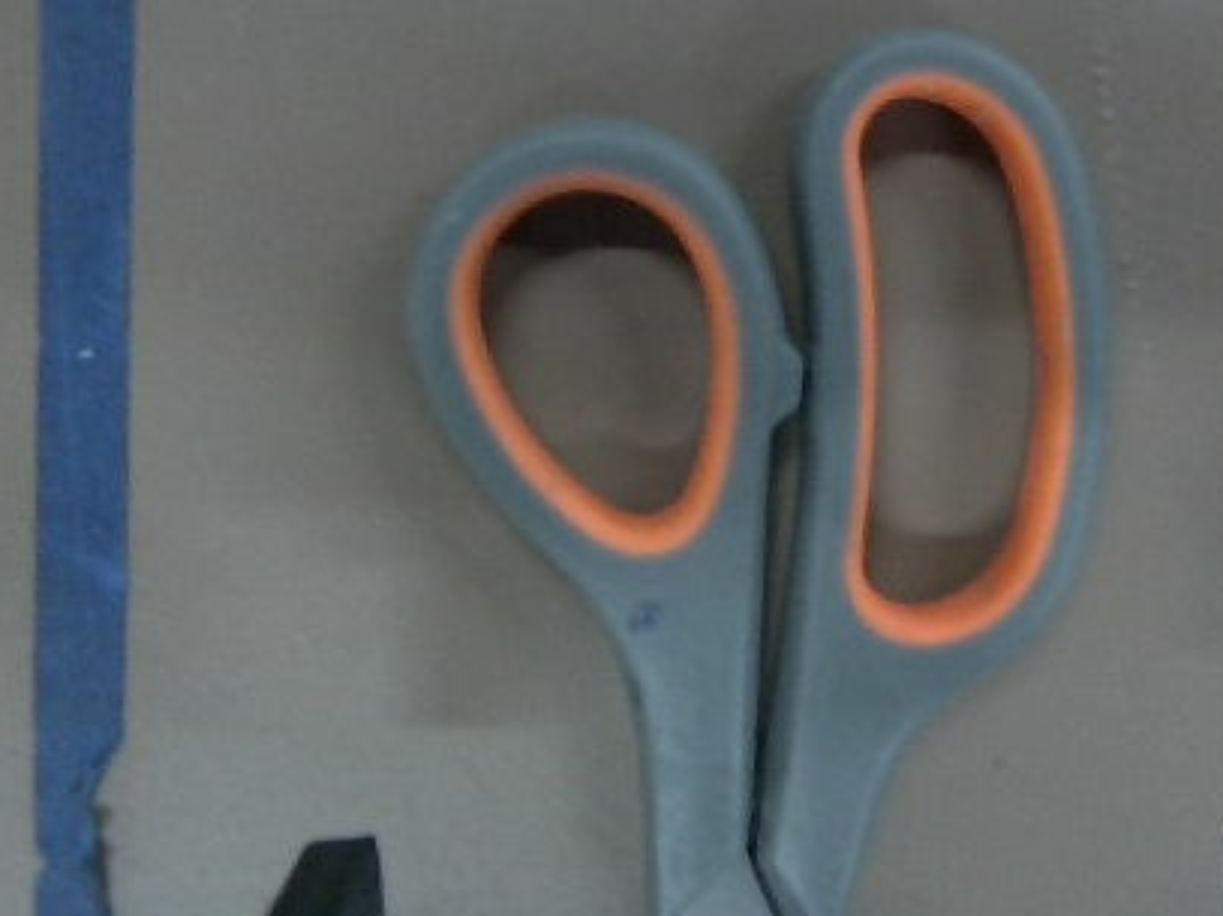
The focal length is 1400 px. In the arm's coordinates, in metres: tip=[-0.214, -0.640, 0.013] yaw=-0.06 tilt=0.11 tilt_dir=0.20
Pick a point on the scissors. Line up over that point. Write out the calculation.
Scissors: pixel (752, 848)
Where the gripper would land: (792, 852)
Gap right in the picture ≈ -0.005 m
Gap up in the picture ≈ 0.000 m
Picture right, in the arm's axes = (cos(yaw), sin(yaw)) = (cos(-0.06), sin(-0.06)) = (0.998, -0.060)
Picture up, in the arm's axes = (-sin(yaw), cos(yaw)) = (0.060, 0.998)
Move = gap right × picture right + gap up × picture up = -0.005 × (0.998, -0.060) + 0.000 × (0.060, 0.998) = (-0.005, 0.000) m
Target = tip + move = (-0.214, -0.640) + (-0.005, 0.000) = (-0.219, -0.640) m
Distance to move = √((-0.005)² + 0.000²) = 0.005 m
Lined up before the move (within 0.02 m)? 0.005 < 0.02, so yes
